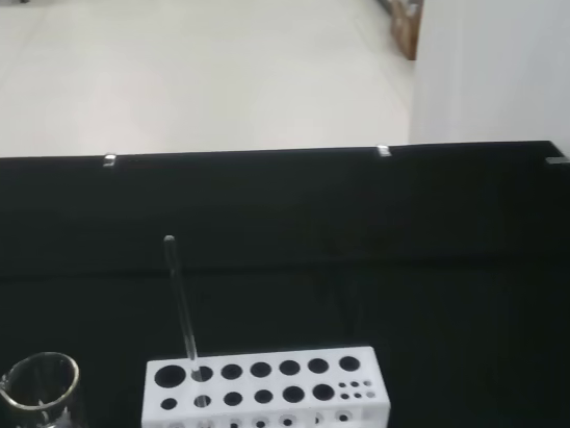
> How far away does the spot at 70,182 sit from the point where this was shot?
1045 mm
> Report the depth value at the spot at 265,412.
586 mm
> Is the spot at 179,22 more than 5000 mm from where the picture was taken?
no
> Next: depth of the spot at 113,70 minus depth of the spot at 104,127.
466 mm
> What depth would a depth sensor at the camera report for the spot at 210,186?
1050 mm
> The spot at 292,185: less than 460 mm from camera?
no
